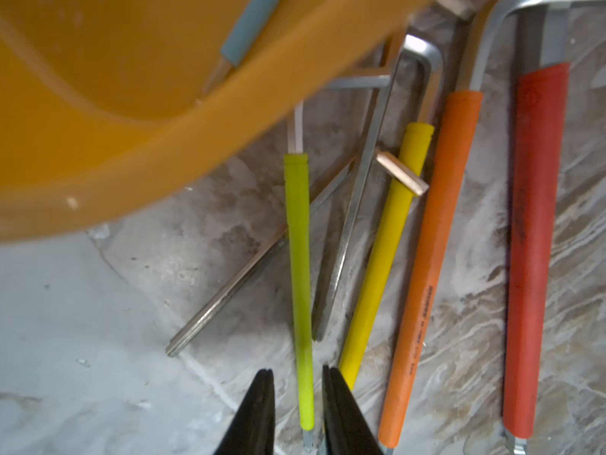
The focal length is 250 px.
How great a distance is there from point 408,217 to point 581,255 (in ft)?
0.333

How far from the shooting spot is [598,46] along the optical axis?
0.341ft

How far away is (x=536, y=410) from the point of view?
0.160m

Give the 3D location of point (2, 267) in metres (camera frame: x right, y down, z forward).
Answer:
(-0.109, 0.013, 0.090)

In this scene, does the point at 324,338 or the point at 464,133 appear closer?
the point at 464,133

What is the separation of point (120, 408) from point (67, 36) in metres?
0.135

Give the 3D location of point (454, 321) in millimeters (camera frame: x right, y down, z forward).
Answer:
(77, 45, 129)

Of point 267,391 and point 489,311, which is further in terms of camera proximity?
point 489,311

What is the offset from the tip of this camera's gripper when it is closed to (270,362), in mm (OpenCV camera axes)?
(-15, 6, 25)

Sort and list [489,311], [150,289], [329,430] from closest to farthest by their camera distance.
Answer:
[329,430]
[150,289]
[489,311]

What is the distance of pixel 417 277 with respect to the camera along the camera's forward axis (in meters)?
0.110

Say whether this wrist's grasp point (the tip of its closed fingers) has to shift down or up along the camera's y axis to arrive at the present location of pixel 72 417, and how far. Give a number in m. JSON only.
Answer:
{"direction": "down", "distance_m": 0.026}

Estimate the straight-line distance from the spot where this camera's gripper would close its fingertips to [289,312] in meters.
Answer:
0.027

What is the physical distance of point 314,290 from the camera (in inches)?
4.40

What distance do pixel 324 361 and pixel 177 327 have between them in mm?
69

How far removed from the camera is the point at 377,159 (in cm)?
9.5

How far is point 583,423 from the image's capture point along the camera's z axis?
0.172 metres

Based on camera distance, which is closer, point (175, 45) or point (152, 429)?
point (175, 45)

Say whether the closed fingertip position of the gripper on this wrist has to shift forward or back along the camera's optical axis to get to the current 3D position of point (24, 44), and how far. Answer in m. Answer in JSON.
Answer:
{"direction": "back", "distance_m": 0.021}

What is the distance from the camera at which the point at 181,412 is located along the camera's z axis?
11.8 cm

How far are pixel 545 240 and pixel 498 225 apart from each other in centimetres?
1.7

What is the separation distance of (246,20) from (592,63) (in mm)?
136

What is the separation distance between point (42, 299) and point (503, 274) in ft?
0.659

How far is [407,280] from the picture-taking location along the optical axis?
0.388ft

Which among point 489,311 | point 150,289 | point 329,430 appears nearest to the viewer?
point 329,430

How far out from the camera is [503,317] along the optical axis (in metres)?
0.134

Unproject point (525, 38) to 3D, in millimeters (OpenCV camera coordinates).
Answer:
(81, -64, 96)
